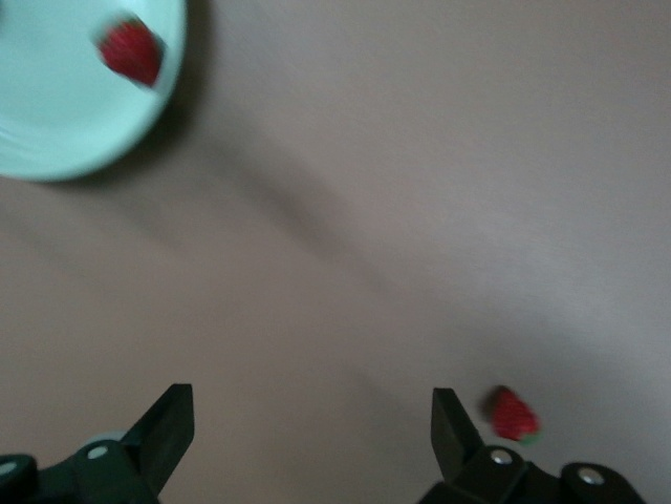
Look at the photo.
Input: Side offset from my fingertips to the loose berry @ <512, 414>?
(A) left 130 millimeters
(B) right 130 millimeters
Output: B
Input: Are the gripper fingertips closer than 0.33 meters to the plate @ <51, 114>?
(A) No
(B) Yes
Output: B
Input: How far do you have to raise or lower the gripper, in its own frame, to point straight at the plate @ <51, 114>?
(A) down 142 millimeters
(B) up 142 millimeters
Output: B
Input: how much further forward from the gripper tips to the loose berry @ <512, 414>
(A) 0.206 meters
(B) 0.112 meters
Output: B
